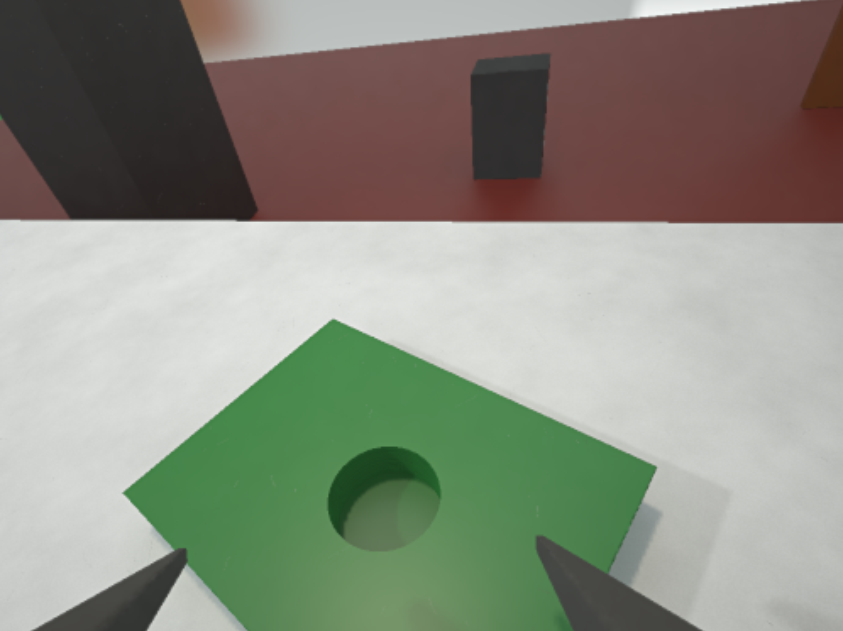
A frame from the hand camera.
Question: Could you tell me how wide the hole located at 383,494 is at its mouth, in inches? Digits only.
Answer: 1.9

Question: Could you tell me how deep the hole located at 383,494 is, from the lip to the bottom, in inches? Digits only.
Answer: 0.9

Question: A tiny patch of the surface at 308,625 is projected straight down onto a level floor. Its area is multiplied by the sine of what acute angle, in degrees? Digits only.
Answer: 90

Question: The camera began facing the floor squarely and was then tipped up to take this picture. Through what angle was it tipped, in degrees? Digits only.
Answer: 50

